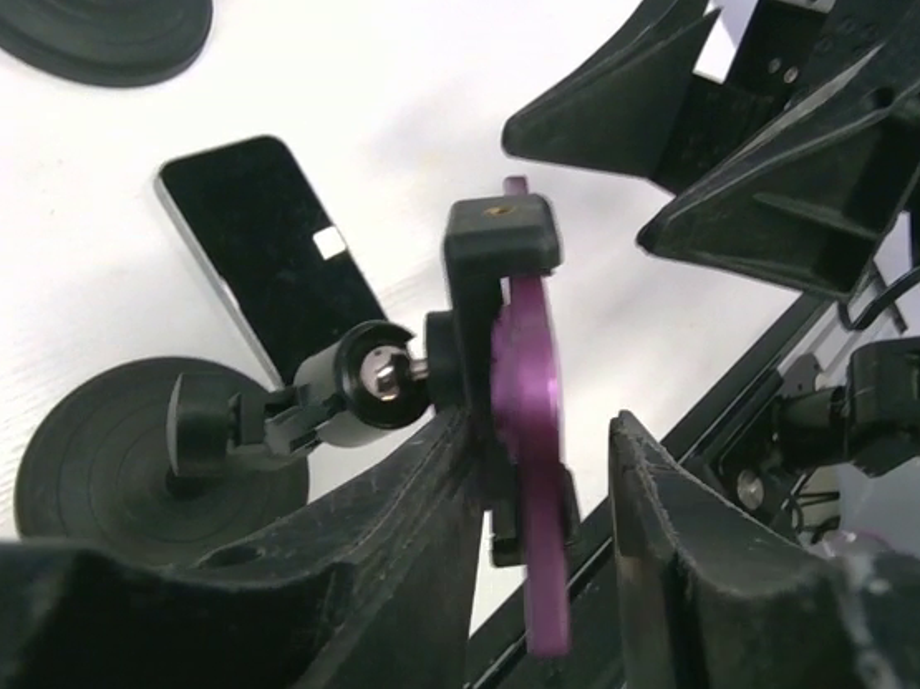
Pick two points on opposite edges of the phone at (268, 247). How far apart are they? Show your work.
Physical size ≈ 7.0 cm
Opposite edges: (214, 281), (326, 213)
Size in pixels = √((326 − 214)² + (281 − 213)²) = 131 px
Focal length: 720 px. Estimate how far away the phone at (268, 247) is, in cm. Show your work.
Depth = focal length × physical size ÷ size in pixels = 720 × 7.0 ÷ 131 = 38.5 cm
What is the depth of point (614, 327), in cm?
52.2
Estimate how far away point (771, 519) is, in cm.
56.5
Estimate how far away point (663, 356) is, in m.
0.548
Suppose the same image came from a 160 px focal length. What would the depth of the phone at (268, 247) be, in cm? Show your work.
Depth = focal length × physical size ÷ size in pixels = 160 × 7.0 ÷ 131 = 8.5 cm
